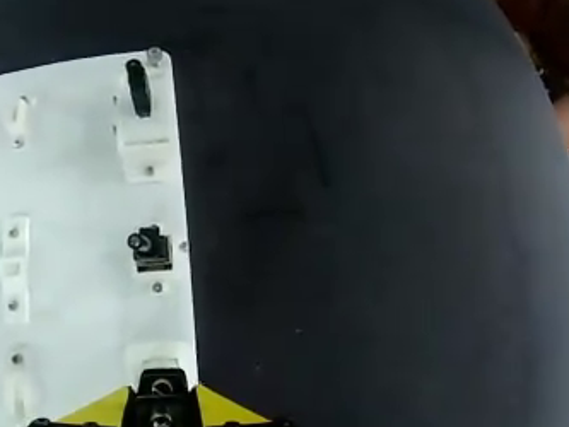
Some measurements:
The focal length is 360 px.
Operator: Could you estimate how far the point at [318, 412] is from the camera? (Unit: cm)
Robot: The z-distance from the camera to the point at [318, 412] is 18.3 cm.
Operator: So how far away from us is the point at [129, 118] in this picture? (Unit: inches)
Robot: The range from the camera to the point at [129, 118] is 6.6 in.
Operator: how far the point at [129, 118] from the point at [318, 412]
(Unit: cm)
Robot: The distance from the point at [129, 118] to the point at [318, 412] is 19.0 cm.
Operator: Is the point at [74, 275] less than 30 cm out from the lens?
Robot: Yes
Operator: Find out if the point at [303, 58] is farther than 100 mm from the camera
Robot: Yes
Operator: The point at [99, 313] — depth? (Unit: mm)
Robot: From where the picture was taken, the point at [99, 313] is about 157 mm away.
